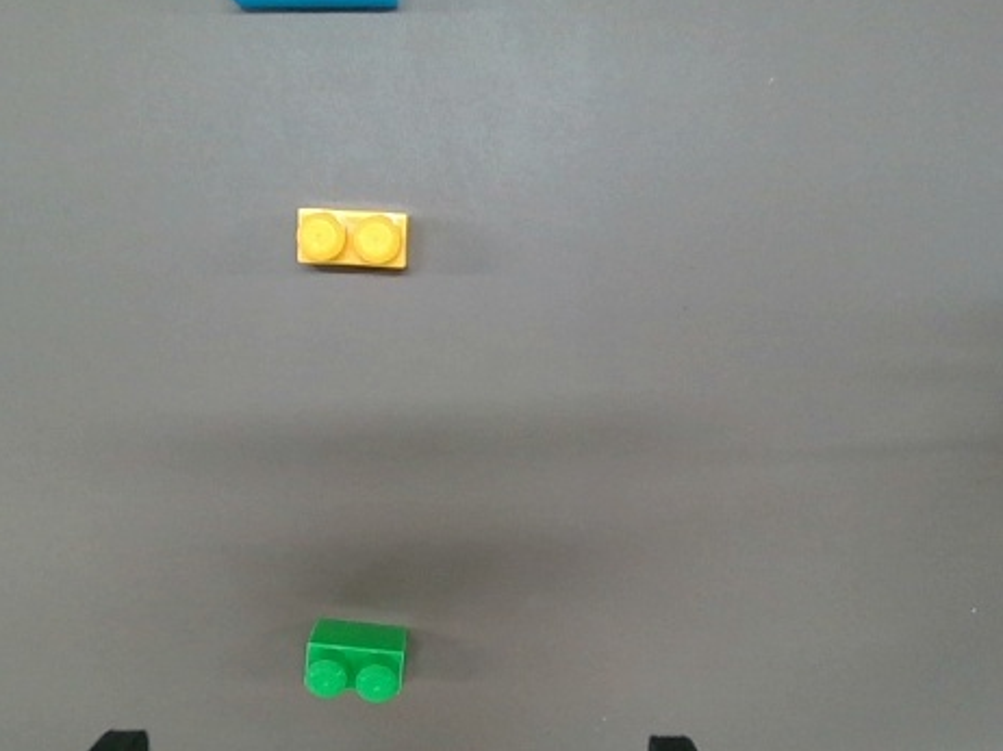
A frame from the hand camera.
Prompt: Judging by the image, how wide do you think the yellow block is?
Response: 3.1 centimetres

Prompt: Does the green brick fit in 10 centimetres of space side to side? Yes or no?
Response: yes

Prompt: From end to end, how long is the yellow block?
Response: 6.1 centimetres

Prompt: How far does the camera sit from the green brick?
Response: 53.8 centimetres

